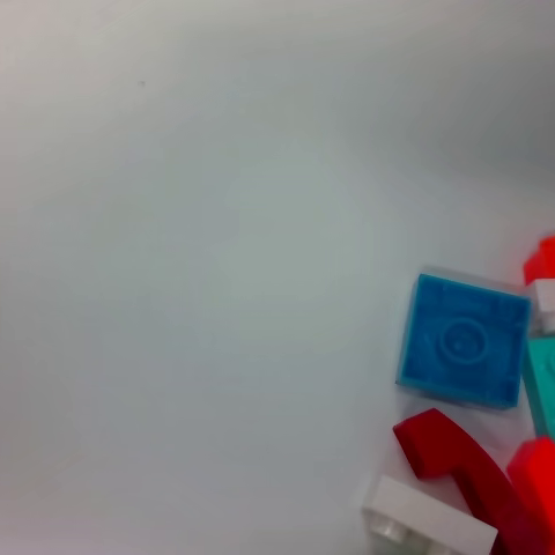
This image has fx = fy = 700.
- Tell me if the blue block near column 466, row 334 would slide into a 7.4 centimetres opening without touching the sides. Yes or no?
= yes
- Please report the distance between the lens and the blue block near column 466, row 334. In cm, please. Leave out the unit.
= 19.9
